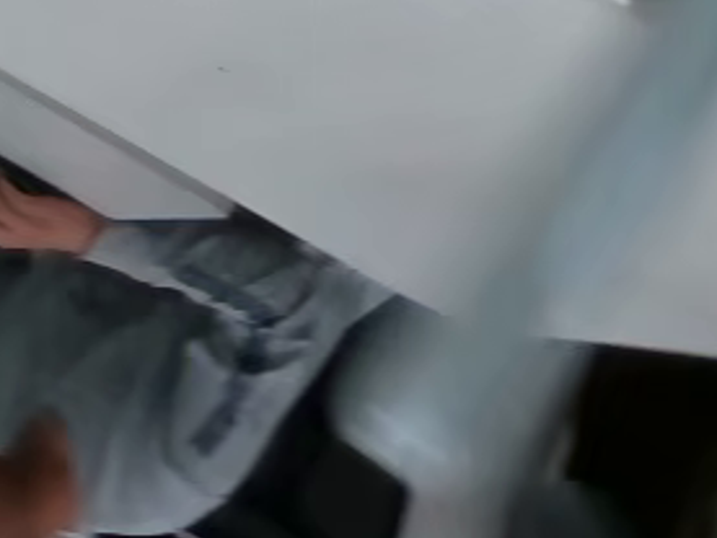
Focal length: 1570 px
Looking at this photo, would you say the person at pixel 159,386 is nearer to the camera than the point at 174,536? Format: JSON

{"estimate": true}

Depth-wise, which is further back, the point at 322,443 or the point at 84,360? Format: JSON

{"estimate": "point at 322,443"}

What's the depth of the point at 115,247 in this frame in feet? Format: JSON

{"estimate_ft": 5.6}

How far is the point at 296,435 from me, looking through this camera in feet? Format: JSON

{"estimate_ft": 8.0}

